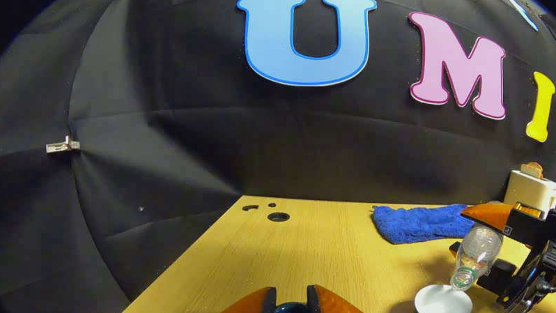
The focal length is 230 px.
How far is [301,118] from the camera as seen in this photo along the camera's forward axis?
0.535 m

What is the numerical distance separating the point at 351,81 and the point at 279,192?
1.276 ft

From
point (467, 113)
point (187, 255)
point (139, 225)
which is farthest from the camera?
point (139, 225)

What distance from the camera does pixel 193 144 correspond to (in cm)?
59.9

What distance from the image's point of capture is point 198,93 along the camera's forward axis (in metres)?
0.543

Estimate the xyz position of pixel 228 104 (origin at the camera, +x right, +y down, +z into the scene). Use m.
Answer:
(-0.124, -0.151, 0.546)

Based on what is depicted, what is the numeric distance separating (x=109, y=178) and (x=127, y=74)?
0.341m

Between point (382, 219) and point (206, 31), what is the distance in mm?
695

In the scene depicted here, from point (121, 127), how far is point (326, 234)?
622 mm

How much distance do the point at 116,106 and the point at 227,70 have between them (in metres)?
0.333

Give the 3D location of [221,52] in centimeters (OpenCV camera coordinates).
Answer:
(-14.1, -30.2, 49.7)

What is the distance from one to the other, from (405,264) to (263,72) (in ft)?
1.800

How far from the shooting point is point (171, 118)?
0.575 metres

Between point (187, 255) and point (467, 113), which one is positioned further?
point (467, 113)

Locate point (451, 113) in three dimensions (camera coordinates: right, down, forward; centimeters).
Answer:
(45.3, -15.0, 45.2)

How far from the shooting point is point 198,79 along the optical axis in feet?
1.735

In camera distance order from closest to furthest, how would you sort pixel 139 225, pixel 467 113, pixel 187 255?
pixel 187 255, pixel 467 113, pixel 139 225

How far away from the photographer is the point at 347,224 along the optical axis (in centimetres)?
49.0

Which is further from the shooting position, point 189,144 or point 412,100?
point 189,144

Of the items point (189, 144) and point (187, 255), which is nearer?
point (187, 255)

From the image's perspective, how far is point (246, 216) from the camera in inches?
21.47

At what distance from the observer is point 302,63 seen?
478mm

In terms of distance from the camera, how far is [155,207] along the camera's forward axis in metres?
0.572
